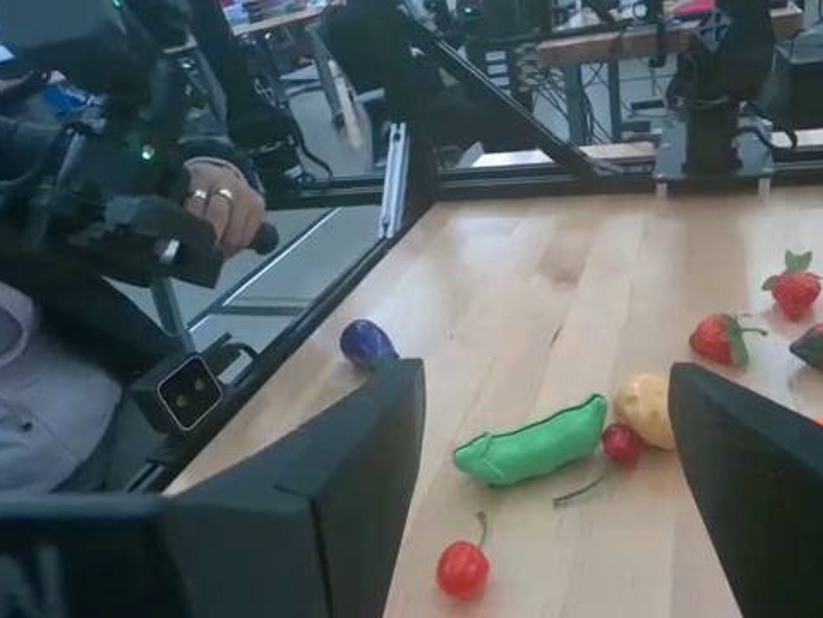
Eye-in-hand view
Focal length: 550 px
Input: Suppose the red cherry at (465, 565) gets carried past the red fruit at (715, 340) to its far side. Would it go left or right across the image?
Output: right
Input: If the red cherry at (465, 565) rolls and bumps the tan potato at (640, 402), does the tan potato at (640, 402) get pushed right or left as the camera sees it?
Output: right
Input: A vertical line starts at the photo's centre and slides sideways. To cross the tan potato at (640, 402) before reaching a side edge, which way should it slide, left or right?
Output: right
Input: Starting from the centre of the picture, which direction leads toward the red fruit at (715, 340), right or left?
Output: right
